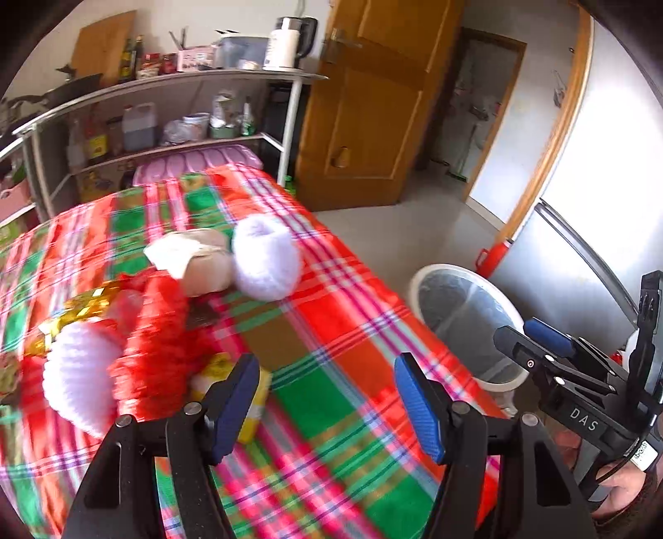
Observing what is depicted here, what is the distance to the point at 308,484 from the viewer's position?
12.6 cm

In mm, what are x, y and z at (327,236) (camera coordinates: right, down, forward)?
(-1, -66, 312)

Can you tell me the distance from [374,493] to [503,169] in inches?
103.86

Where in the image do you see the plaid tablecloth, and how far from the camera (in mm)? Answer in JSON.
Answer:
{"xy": [332, 307], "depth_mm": 232}

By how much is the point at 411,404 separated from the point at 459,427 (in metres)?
0.03

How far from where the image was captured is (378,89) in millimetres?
947

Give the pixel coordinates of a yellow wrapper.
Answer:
(255, 400)

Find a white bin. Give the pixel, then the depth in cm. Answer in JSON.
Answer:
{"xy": [450, 268], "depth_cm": 41.3}

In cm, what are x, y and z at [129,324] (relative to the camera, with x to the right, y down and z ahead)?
(-13.9, 2.5, 13.6)

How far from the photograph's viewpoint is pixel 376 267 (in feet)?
3.77

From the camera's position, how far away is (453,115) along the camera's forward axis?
235.7 centimetres

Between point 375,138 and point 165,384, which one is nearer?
point 165,384

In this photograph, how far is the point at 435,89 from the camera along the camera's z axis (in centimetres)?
105.2

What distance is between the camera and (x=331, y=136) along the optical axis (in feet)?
3.48

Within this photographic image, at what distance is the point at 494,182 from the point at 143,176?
2675 millimetres

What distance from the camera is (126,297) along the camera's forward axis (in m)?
0.15

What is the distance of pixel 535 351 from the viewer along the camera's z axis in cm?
12.0

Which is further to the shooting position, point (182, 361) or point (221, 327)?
point (221, 327)

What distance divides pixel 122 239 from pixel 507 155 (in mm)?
2681

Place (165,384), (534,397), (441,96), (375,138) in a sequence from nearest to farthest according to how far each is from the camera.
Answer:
(165,384) < (534,397) < (375,138) < (441,96)
